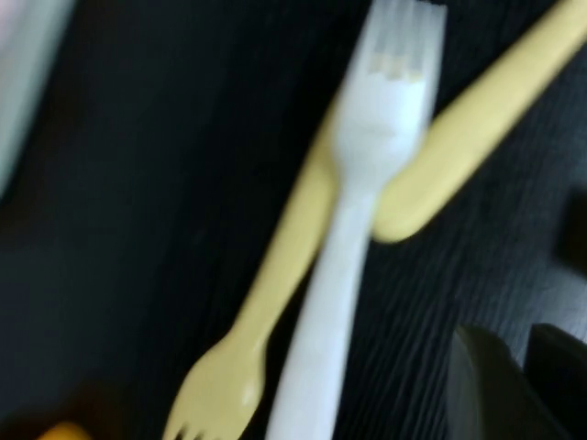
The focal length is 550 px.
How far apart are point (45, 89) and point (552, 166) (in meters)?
0.17

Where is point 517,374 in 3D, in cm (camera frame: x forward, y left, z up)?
(8.9, -3.6, -2.4)

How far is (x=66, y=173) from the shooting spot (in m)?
0.19

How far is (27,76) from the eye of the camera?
0.613 feet

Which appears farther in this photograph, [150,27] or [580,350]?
[150,27]

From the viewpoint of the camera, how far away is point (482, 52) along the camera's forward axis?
0.18 meters

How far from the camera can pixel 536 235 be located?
186mm

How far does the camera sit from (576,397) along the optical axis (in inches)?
3.71

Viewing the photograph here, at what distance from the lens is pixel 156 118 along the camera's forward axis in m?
0.19

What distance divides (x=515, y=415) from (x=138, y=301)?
14.6 cm

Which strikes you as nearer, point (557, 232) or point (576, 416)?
point (576, 416)

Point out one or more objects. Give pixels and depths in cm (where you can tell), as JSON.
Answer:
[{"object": "yellow fork", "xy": [276, 266]}, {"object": "yellow spoon", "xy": [477, 110], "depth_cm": 17.9}, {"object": "white fork", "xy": [353, 230]}]

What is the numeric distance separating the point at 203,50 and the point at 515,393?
0.14 metres

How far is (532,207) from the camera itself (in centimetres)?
18.4

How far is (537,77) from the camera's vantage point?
0.584 feet

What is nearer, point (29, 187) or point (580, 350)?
point (580, 350)

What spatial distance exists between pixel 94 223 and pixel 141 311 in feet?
0.11

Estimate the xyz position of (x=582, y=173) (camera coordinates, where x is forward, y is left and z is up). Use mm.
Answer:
(182, -96, 18)
